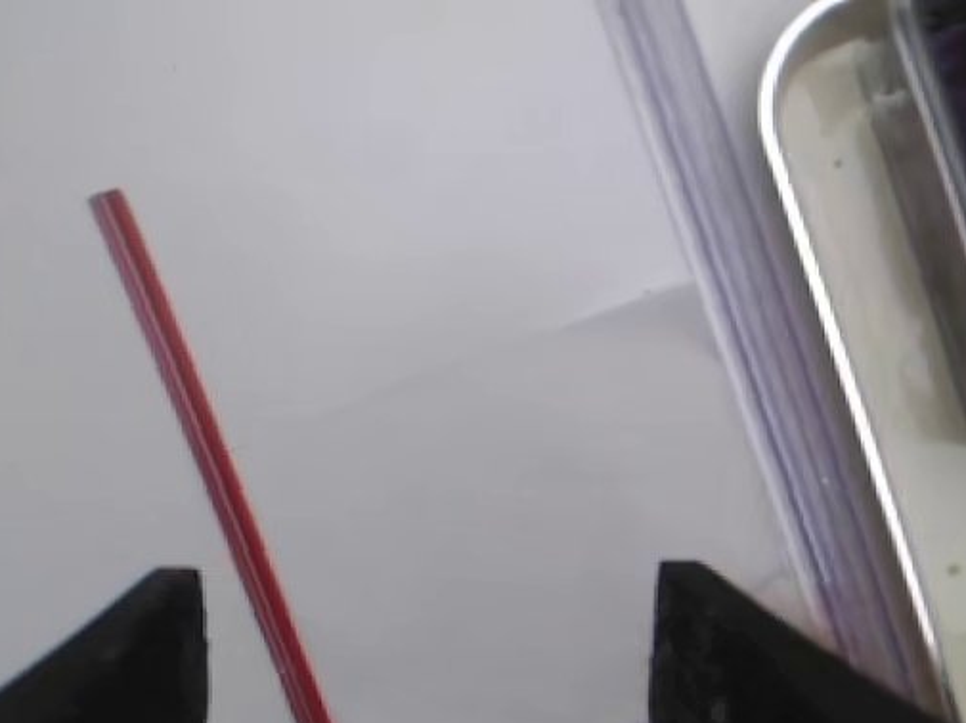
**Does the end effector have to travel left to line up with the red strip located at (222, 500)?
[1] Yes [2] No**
1

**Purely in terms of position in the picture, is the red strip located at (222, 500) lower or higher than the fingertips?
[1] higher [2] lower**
1

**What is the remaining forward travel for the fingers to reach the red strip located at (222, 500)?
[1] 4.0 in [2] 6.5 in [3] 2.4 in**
2

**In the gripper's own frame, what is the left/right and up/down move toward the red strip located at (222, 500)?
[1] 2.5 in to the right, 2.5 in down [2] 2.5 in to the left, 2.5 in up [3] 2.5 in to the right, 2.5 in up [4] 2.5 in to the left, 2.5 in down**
4

